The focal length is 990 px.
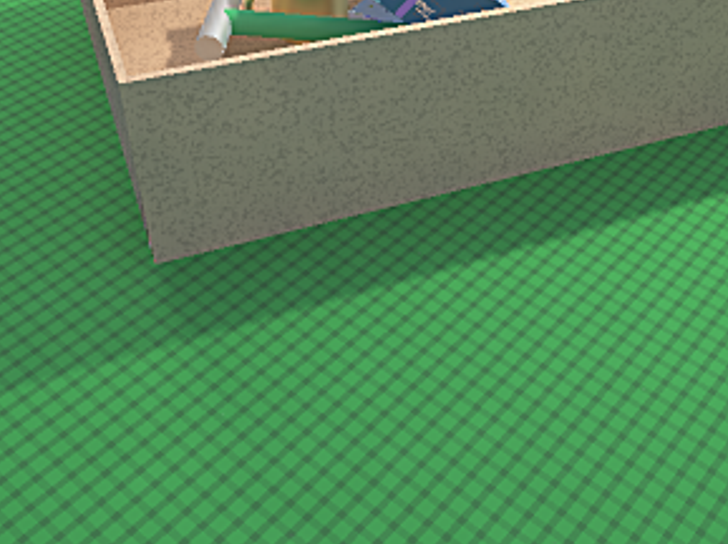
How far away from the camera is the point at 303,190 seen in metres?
0.791

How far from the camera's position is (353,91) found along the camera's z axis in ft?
2.430

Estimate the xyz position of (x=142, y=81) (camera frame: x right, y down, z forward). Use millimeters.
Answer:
(-149, -129, 676)

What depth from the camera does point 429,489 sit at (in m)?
0.647

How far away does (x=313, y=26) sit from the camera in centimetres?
94.0

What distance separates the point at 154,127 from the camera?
70.4 cm

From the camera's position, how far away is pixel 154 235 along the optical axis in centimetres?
77.2

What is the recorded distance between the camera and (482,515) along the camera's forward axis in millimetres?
633

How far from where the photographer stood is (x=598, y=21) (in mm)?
773

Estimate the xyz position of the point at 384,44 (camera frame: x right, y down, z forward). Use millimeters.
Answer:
(15, -168, 720)

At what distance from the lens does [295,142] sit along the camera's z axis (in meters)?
0.755

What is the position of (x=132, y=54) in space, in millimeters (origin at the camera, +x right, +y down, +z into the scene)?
(-230, -218, 996)
